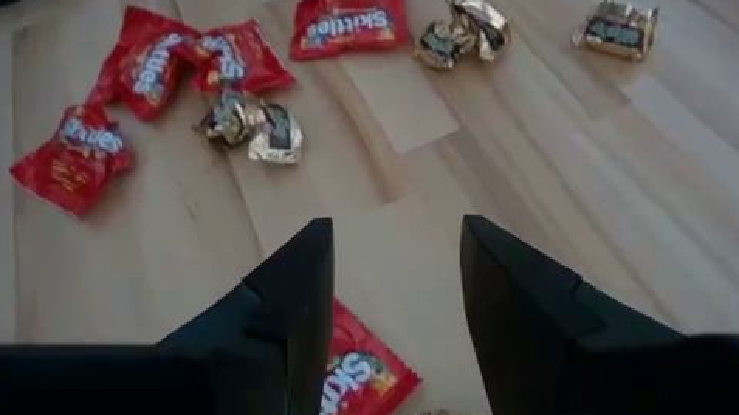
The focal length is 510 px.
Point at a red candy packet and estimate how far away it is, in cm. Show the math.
Pixel: (352, 17)
Opposite edges: (295, 22), (406, 18)
Apparent span = √((406 − 295)² + (22 − 18)²) = 111 px
Physical span ≈ 8.1 cm
Distance = focal length × physical span / apparent span = 510 × 8.1 / 111 = 37.2 cm
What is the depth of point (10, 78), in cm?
38.8
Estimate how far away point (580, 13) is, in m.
0.340
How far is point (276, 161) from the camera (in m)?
0.296
